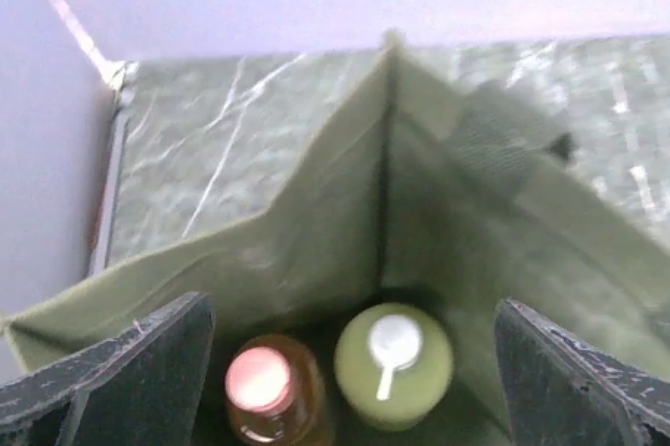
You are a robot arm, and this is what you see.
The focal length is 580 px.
The side-to-side move that centers the gripper on the orange bottle at 278,405 is 1.6 inches to the left.
To grasp the canvas bag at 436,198, the jaws have to slide right.
With respect to the fingers, the small green bottle at 393,350 is located on the right.
The gripper's remaining advance to be level with the canvas bag is 5.3 inches.
